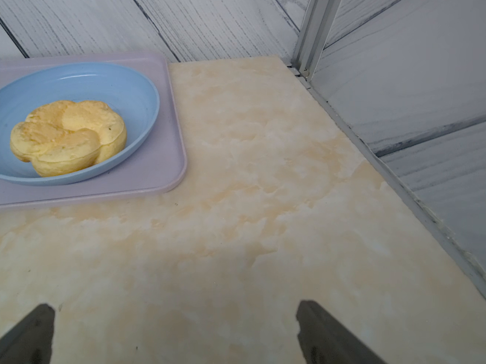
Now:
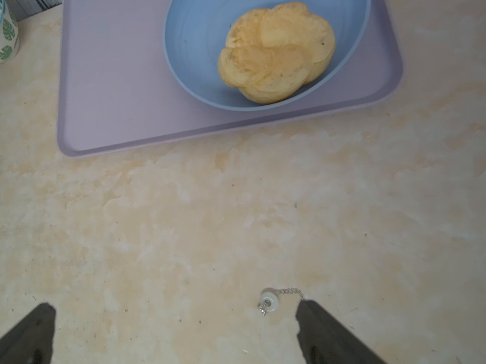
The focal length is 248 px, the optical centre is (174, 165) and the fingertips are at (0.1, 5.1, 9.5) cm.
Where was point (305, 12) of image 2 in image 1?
[104, 107]
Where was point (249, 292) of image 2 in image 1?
out of view
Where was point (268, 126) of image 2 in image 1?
[58, 207]
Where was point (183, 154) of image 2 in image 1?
out of view
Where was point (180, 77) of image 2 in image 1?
out of view
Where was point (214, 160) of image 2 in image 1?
out of view
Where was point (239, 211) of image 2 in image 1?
out of view
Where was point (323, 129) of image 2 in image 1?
[115, 214]
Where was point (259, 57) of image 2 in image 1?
[50, 132]
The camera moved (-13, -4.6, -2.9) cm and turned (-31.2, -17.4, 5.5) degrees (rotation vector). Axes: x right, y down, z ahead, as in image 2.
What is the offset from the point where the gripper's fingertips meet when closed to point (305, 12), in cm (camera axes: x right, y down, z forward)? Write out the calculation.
In image 1: (104, 107)
Lens distortion: small
Without the rotation = (104, 107) rotated by (31.2, 17.4, -5.5) degrees = (158, -63)
Parallax in x = 158 − 305 = -147 px
Pixels from centre = 158 − 174 = -16 px
Depth = (focal length × move right − pixels from centre × move ahead) ÷ parallax = (248 × (-13) − (-16) × (-2.9)) ÷ (-147) = (-3224 − 46.4) ÷ (-147) = -3270.4 ÷ (-147) = 22.2 cm
Right of the camera ≈ 11.8 cm
Down from the camera ≈ -12.8 cm
Offset = (right, down, depth) − fingertips = (11.8, -12.8, 22.2) − (0.1, 5.1, 9.5) = (11.7, -17.9, 12.7) cm
Between the fingers? no
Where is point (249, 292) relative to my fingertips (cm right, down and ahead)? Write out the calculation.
In image 1: out of view, so can't triangulate
Depth by eye ≈ 23.2 cm
Right of the camera ≈ 7.0 cm
Down from the camera ≈ 11.1 cm
Offset = (right, down, depth) − fingertips = (7.0, 11.1, 23.2) − (0.1, 5.1, 9.5) = (6.9, 6.0, 13.7) cm
Between the fingers? no
